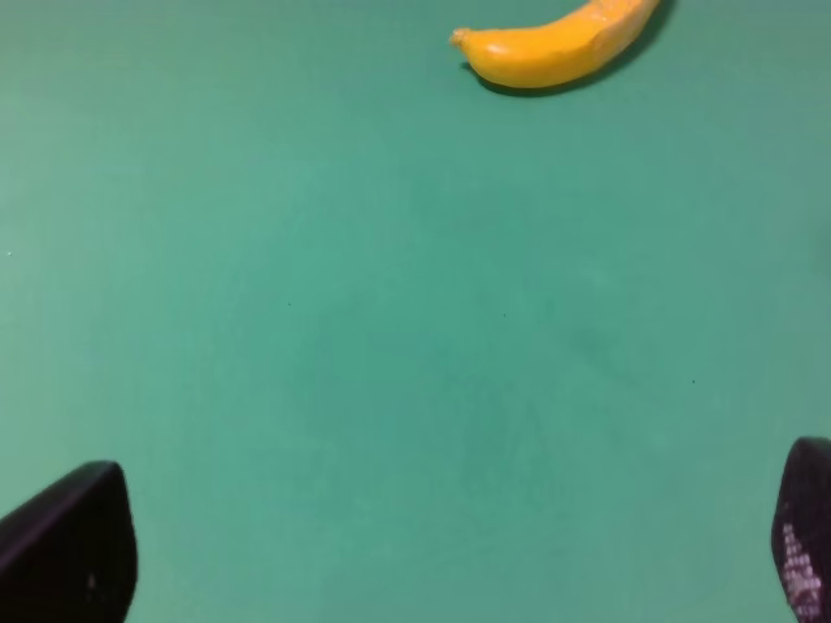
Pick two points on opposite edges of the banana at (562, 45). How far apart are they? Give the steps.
True size ~ 11.4 cm
Edges: (470, 65), (643, 28)
Size in pixels = sqrt((643 - 470)**2 + (65 - 28)**2) = 177 px
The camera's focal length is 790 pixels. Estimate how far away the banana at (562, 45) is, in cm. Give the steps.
Depth = focal length * true size / size in pixels = 790 * 11.4 / 177 = 50.9 cm
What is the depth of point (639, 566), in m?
0.347
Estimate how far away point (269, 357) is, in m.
0.407
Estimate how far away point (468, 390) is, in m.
0.394
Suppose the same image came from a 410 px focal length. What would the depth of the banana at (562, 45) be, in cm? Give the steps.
Depth = focal length * true size / size in pixels = 410 * 11.4 / 177 = 26.4 cm
